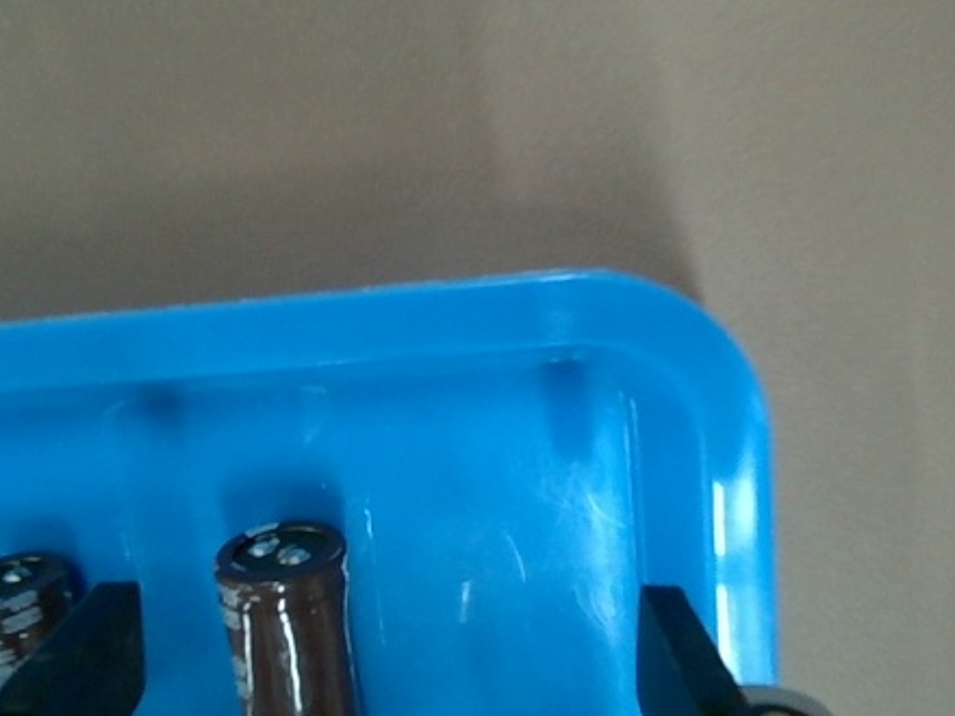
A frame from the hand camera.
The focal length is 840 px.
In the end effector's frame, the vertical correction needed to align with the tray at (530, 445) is 0.03 m up.
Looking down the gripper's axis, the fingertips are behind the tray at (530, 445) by 0.03 m.
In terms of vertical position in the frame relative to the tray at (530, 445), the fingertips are further down.
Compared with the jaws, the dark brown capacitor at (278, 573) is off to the left.
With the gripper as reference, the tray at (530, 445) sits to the right.
